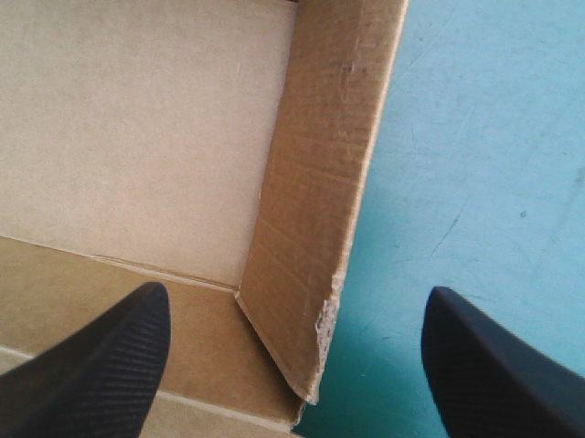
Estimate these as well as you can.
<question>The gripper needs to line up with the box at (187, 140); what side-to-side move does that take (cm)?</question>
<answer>Looks like 6.4cm left.</answer>
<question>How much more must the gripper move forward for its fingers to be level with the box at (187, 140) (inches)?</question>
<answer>Around 6.4in forward.</answer>
